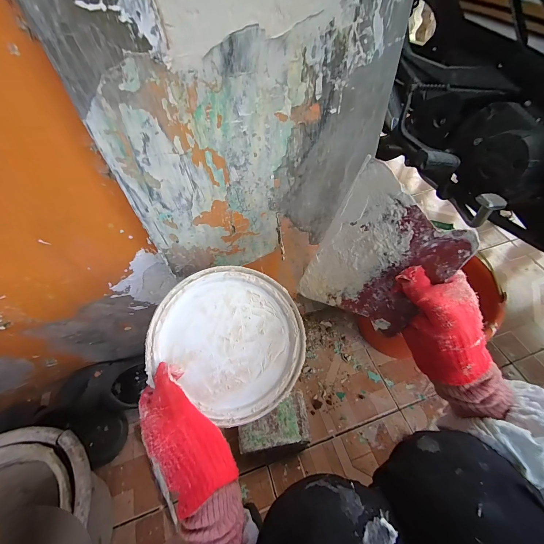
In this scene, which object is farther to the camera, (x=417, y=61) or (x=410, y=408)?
(x=417, y=61)

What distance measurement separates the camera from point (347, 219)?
0.28 meters

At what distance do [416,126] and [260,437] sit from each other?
0.86 m

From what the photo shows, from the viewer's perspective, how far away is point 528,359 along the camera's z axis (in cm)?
64.8

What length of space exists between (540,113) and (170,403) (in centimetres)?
82.7

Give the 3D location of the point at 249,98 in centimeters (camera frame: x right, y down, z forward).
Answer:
(-2.3, -18.2, 28.1)

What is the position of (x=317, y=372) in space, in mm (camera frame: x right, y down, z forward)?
(107, 237, 636)

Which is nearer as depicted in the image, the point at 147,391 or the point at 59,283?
the point at 147,391

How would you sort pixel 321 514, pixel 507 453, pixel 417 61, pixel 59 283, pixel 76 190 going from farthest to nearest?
pixel 417 61 > pixel 59 283 > pixel 76 190 > pixel 507 453 > pixel 321 514

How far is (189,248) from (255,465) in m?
0.45

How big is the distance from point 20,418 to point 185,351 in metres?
0.50

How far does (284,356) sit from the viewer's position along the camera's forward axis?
32.6 centimetres

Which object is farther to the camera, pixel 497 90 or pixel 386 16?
pixel 497 90

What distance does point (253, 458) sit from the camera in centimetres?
53.6

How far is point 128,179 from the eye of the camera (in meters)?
0.30

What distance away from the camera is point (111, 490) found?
1.705ft

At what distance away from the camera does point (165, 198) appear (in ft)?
1.09

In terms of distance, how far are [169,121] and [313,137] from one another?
17.1 cm

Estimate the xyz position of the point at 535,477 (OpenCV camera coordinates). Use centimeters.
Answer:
(23.0, 18.0, 23.5)

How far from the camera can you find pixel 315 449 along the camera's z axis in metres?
0.55

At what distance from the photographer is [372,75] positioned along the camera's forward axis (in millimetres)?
306

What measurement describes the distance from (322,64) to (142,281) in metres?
0.41

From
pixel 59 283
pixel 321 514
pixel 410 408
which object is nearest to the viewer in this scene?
pixel 321 514
